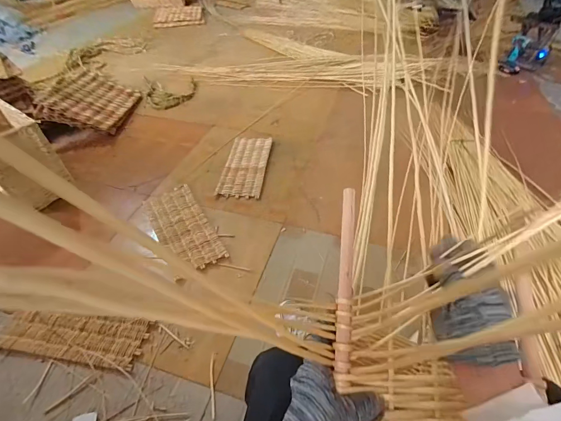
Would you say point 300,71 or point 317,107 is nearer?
point 317,107

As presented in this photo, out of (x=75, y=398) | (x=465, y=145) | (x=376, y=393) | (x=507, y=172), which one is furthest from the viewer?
(x=465, y=145)

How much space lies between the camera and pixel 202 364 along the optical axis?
88.3cm

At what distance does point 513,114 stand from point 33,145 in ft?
8.518

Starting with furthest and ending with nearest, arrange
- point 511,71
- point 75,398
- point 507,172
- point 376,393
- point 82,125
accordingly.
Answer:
point 511,71
point 82,125
point 507,172
point 75,398
point 376,393

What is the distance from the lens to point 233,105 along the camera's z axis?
2058 millimetres

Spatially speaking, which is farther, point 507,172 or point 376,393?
point 507,172

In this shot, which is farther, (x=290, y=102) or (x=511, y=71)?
(x=511, y=71)

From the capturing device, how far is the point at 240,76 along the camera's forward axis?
233.4 cm

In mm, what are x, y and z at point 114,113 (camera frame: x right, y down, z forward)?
(-989, -577, 1885)

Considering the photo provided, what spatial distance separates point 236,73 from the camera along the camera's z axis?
7.766ft

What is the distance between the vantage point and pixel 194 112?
198.6 cm

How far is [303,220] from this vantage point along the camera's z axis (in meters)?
1.244

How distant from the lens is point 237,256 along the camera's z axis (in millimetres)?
1132

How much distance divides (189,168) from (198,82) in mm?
1033

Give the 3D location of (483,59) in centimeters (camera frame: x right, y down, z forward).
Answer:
(150.2, -111.7, 234.0)

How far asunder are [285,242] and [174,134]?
102.1 cm

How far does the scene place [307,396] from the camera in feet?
1.024

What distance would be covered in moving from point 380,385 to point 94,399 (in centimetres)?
85.1

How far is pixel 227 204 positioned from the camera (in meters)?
1.335

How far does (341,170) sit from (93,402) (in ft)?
4.017

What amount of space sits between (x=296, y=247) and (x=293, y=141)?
0.765 m

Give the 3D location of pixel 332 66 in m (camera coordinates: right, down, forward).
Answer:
(0.386, -1.084, 2.373)
